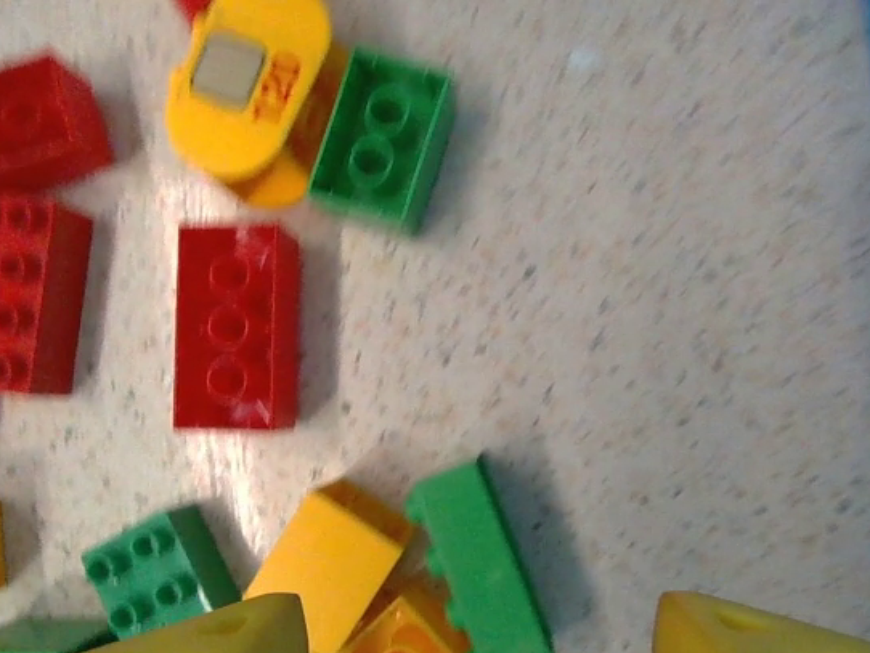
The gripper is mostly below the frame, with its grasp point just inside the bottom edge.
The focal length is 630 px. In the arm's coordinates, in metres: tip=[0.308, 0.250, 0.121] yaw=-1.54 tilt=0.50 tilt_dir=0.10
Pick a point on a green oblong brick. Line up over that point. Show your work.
Green oblong brick: pixel (483, 571)
Going straight down, the gripper lands at: (489, 528)
Error right in the image ≈ -0.002 m
Error up in the image ≈ -0.012 m
Image right, in the arm's axes = (cos(yaw), sin(yaw)) = (cos(-1.54), sin(-1.54)) = (0.031, -1.000)
Image up, in the arm's axes = (-sin(yaw), cos(yaw)) = (1.000, 0.031)
Move = error right × image right + error up × image up = -0.002 × (0.031, -1.000) + (-0.012) × (1.000, 0.031) = (-0.012, 0.002) m
Target = tip + move = (0.308, 0.250) + (-0.012, 0.002) = (0.296, 0.252) m
Distance to move = √((-0.012)² + 0.002²) = 0.012 m
Already lined up (within 0.02 m)? 0.012 < 0.02, so yes
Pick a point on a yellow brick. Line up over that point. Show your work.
Yellow brick: pixel (326, 568)
Going straight down, the gripper lands at: (489, 528)
Error right in the image ≈ -0.046 m
Error up in the image ≈ -0.012 m
Image right, in the arm's axes = (cos(yaw), sin(yaw)) = (cos(-1.54), sin(-1.54)) = (0.031, -1.000)
Image up, in the arm's axes = (-sin(yaw), cos(yaw)) = (1.000, 0.031)
Move = error right × image right + error up × image up = -0.046 × (0.031, -1.000) + (-0.012) × (1.000, 0.031) = (-0.013, 0.046) m
Target = tip + move = (0.308, 0.250) + (-0.013, 0.046) = (0.295, 0.296) m
Distance to move = √((-0.013)² + 0.046²) = 0.048 m
Already lined up (within 0.02 m)? 0.048 ≥ 0.02, so no
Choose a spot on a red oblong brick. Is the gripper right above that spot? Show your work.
Red oblong brick: pixel (238, 326)
Going straight down, the gripper lands at: (489, 528)
Error right in the image ≈ -0.076 m
Error up in the image ≈ 0.059 m
Image right, in the arm's axes = (cos(yaw), sin(yaw)) = (cos(-1.54), sin(-1.54)) = (0.031, -1.000)
Image up, in the arm's axes = (-sin(yaw), cos(yaw)) = (1.000, 0.031)
Move = error right × image right + error up × image up = -0.076 × (0.031, -1.000) + 0.059 × (1.000, 0.031) = (0.057, 0.078) m
Target = tip + move = (0.308, 0.250) + (0.057, 0.078) = (0.365, 0.328) m
Distance to move = √(0.057² + 0.078²) = 0.097 m
Lined up (within 0.02 m)? 0.097 ≥ 0.02, so no
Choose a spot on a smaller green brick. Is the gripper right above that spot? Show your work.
Smaller green brick: pixel (382, 135)
Going straight down, the gripper lands at: (489, 528)
Error right in the image ≈ -0.030 m
Error up in the image ≈ 0.115 m
Image right, in the arm's axes = (cos(yaw), sin(yaw)) = (cos(-1.54), sin(-1.54)) = (0.031, -1.000)
Image up, in the arm's axes = (-sin(yaw), cos(yaw)) = (1.000, 0.031)
Move = error right × image right + error up × image up = -0.030 × (0.031, -1.000) + 0.115 × (1.000, 0.031) = (0.114, 0.034) m
Target = tip + move = (0.308, 0.250) + (0.114, 0.034) = (0.422, 0.284) m
Distance to move = √(0.114² + 0.034²) = 0.119 m
Lined up (within 0.02 m)? 0.119 ≥ 0.02, so no
